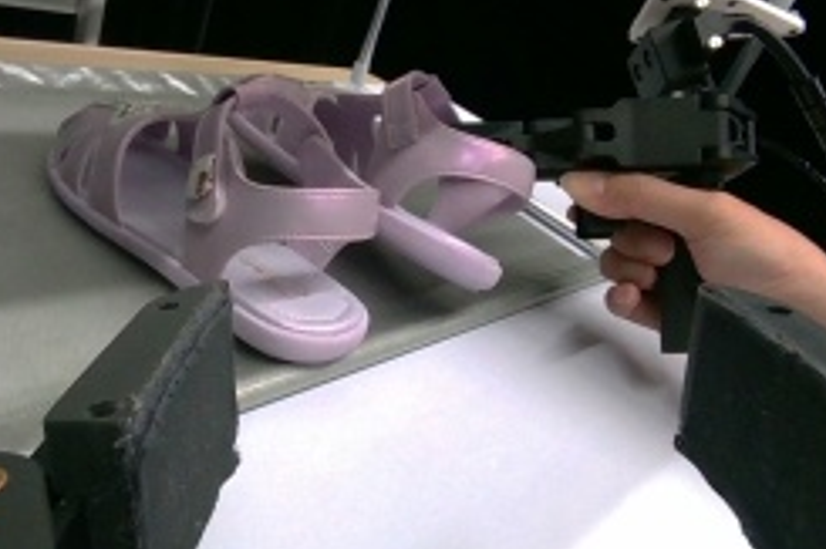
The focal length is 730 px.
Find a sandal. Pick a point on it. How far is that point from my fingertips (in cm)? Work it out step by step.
Where the fingertips would meet: at (464, 325), depth ≈ 11.2 cm
Sandal: at (156, 180), depth ≈ 31.2 cm
Forward = object depth - fingertip depth = 31.2 - 11.2 = 20.0 cm
Right of the fingertips ≈ -11.2 cm
Down from the fingertips ≈ -5.0 cm
Straight-line distance = sqrt(forward^2 + right^2 + down^2) = sqrt(20.0^2 + (-11.2)^2 + (-5.0)^2) = 23.5 cm
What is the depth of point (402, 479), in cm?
23.8
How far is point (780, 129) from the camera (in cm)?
123.1
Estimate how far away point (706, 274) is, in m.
0.314
